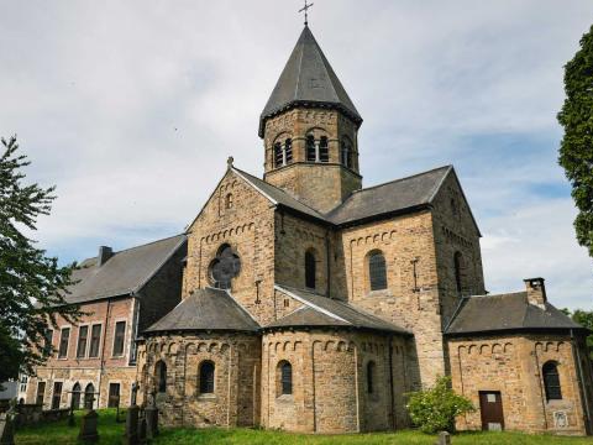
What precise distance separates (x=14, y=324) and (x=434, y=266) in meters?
16.8

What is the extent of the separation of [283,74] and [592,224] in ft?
66.9

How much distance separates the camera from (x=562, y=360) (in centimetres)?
1914

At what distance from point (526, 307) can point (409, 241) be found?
544 centimetres

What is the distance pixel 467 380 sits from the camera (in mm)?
20309

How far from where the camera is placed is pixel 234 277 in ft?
74.7

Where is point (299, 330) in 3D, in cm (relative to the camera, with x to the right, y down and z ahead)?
(10, 401, 1823)

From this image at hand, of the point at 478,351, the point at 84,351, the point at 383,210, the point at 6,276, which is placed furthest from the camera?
the point at 84,351

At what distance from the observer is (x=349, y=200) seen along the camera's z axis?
2738 centimetres

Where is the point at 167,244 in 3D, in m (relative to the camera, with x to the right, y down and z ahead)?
(-8.91, 1.49, 33.47)

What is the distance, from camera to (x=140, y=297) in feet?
94.4

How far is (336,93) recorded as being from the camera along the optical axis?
30.0m

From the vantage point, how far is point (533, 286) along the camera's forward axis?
2093 cm

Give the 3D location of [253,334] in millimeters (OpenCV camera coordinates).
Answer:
(-1713, 4470, 19567)

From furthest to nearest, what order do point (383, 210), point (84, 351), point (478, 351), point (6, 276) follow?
point (84, 351), point (383, 210), point (478, 351), point (6, 276)

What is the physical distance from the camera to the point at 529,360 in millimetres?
19177

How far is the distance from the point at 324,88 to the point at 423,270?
13565 millimetres

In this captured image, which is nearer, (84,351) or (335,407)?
(335,407)

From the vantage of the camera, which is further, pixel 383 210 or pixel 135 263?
pixel 135 263

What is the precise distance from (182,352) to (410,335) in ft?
31.9

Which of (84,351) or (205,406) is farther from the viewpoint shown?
(84,351)

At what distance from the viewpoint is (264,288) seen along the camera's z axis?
21.2m

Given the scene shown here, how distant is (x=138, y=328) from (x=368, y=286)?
1388 centimetres
